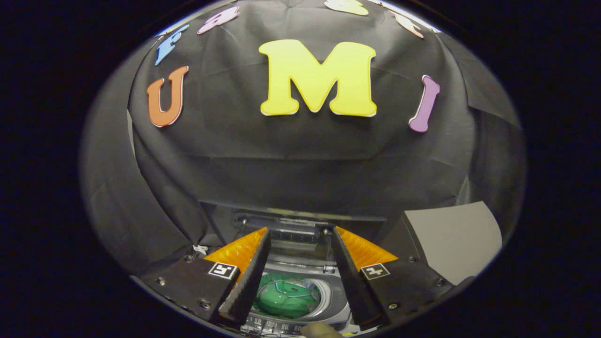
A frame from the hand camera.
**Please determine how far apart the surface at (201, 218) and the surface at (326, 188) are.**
Approx. 30.7 inches.

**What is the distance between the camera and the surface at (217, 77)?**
Approx. 13.3 inches.

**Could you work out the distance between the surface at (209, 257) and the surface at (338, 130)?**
Approx. 18.6 inches.

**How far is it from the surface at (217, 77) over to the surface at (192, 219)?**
Approx. 36.3 inches.

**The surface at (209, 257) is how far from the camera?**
Approx. 2.9 inches.

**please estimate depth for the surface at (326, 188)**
Approx. 23.0 inches.

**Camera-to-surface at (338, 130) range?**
Approx. 17.9 inches.

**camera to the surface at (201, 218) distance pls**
Approx. 28.7 inches.

